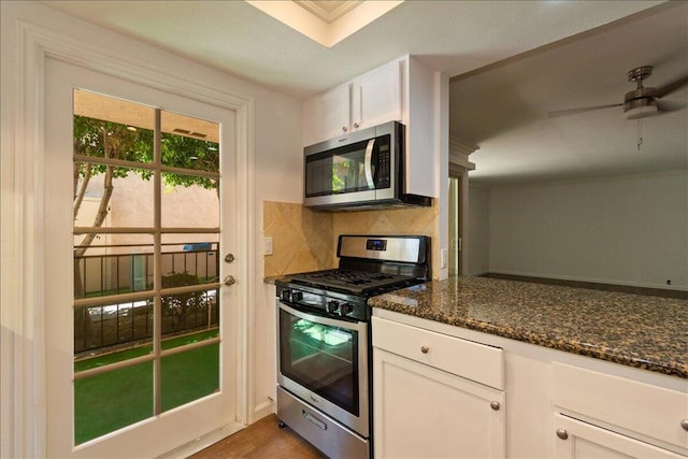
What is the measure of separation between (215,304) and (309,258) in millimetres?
711

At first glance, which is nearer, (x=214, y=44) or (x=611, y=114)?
(x=214, y=44)

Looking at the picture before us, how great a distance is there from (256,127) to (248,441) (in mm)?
1911

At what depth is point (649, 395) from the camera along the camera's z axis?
0.80 m

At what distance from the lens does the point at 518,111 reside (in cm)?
296

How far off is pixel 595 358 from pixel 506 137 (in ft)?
11.6

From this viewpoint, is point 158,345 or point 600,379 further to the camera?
point 158,345

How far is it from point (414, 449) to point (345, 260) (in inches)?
50.0

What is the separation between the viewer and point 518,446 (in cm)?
104

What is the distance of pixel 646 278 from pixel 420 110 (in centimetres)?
787

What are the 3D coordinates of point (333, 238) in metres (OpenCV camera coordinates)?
(-0.08, 0.07, 2.47)

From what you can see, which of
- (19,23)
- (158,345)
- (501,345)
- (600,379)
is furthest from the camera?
(158,345)

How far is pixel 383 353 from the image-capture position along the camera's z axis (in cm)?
140

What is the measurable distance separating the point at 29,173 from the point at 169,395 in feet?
4.18

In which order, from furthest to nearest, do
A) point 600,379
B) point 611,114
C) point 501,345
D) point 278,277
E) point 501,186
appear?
point 501,186 > point 611,114 > point 278,277 > point 501,345 > point 600,379

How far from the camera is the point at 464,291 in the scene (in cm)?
155

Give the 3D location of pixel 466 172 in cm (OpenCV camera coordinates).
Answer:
(168, -78, 427)

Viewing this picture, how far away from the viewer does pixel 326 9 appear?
1.53 metres

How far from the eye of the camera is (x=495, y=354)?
3.46 feet

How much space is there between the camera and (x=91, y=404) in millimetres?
1500

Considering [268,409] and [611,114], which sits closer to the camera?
[268,409]

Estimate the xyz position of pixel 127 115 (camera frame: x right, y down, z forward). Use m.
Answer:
(-1.12, -0.59, 1.60)

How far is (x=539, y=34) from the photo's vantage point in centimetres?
149
